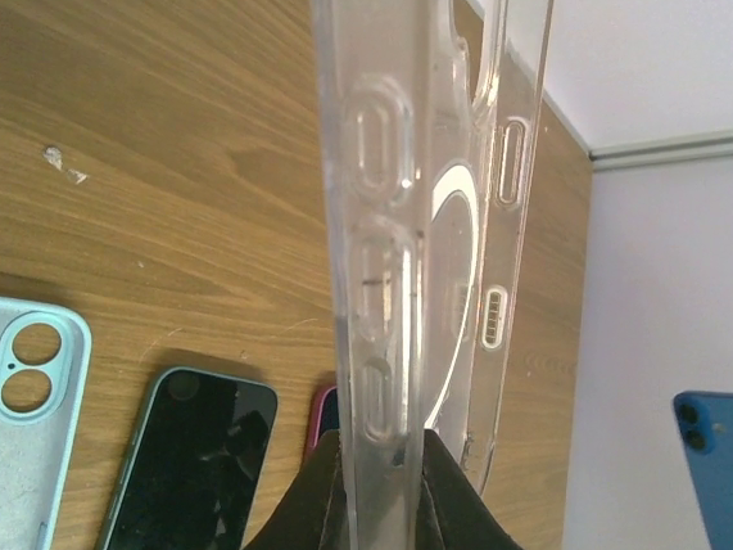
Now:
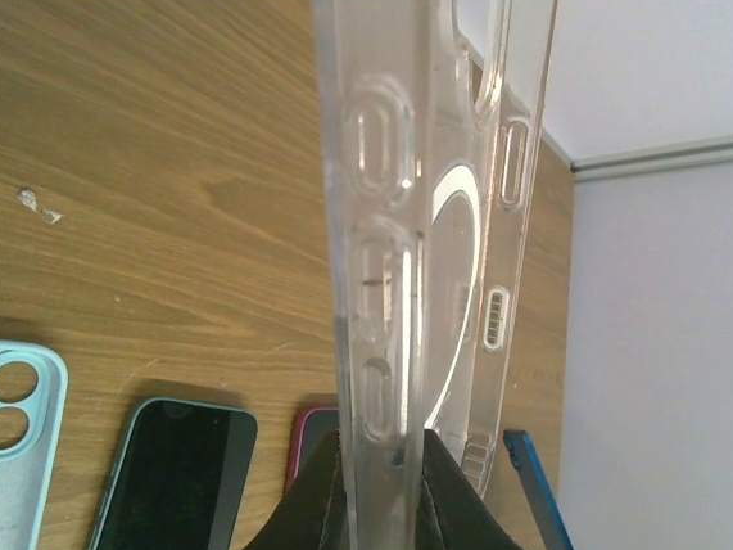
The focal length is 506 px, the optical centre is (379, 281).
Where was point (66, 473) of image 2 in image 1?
[87, 440]
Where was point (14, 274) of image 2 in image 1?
[39, 234]
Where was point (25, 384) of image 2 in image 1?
[47, 347]
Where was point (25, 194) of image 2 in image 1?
[50, 152]
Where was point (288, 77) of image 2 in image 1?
[314, 47]
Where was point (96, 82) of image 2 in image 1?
[124, 40]
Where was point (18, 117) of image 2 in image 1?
[45, 72]
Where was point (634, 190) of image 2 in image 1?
[653, 181]
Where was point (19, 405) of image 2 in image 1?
[42, 368]
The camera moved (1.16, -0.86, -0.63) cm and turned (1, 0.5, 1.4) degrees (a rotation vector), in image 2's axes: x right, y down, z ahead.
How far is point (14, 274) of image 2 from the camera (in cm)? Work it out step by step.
In image 1: (39, 234)
Lens distortion: small
Corrected for the turn = (39, 234) rotated by (-1, -0.5, -1.4) degrees = (32, 251)
Disparity in y = 251 - 274 = -23 px
Pixels from centre = 251 - 281 = -30 px
Depth = (focal length * move down - pixels from centre * move ahead) / disparity = (506 * (-0.86) - (-30) * (-0.63)) / (-23) = (-435.16 - 18.9) / (-23) = -454.06 / (-23) = 19.7 cm
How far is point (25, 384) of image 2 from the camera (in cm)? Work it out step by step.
In image 1: (47, 347)
Lens distortion: small
Corrected for the turn = (47, 347) rotated by (-1, -0.5, -1.4) degrees = (42, 365)
Disparity in y = 365 - 384 = -19 px
Pixels from centre = 365 - 281 = 84 px
Depth = (focal length * move down - pixels from centre * move ahead) / disparity = (506 * (-0.86) - 84 * (-0.63)) / (-19) = (-435.16 - (-52.92)) / (-19) = -382.24 / (-19) = 20.1 cm
